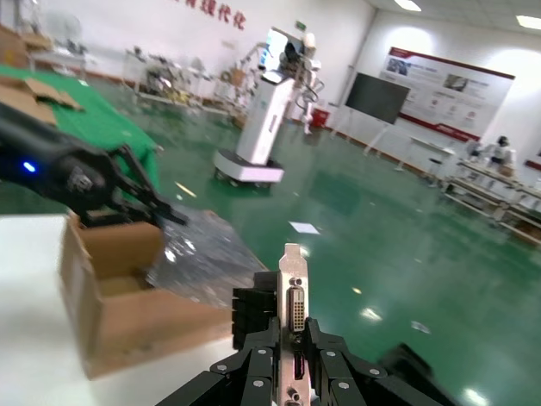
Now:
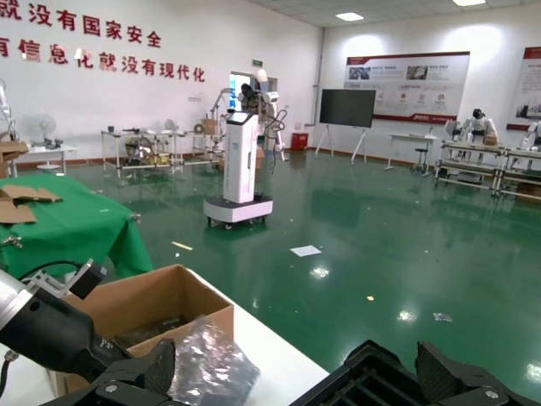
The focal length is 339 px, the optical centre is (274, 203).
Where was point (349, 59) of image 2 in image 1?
[393, 49]
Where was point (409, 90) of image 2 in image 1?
[442, 98]
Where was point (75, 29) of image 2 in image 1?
out of view
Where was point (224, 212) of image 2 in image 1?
[234, 168]
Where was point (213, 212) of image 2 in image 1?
[222, 165]
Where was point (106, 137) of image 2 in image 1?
[130, 58]
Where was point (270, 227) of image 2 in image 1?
[273, 195]
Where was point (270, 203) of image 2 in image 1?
[281, 172]
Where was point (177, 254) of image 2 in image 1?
[179, 197]
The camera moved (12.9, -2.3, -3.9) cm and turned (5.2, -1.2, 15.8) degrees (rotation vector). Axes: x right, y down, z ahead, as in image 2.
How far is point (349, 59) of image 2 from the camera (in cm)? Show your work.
Same point in image 1: (393, 49)
Lens distortion: small
Without the rotation = (393, 49) rotated by (-5.2, 1.2, -15.8) degrees = (355, 57)
Shift in x = 355 - 349 = 6 px, too small to triangulate
Depth: about 779.2 cm
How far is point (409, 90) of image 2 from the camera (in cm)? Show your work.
Same point in image 1: (442, 98)
Lens distortion: small
Without the rotation = (442, 98) rotated by (-5.2, 1.2, -15.8) degrees = (416, 88)
Shift in x = 416 - 409 = 7 px, too small to triangulate
Depth: about 706.5 cm
